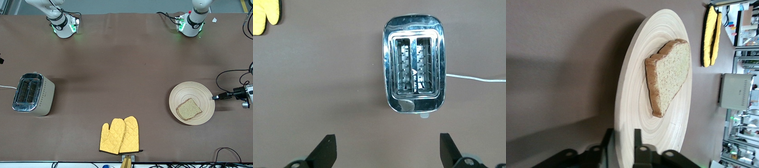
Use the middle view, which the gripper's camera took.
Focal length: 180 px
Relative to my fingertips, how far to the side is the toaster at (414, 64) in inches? 1.9 in right.
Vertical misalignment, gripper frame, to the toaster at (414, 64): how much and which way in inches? 1.9 in up.
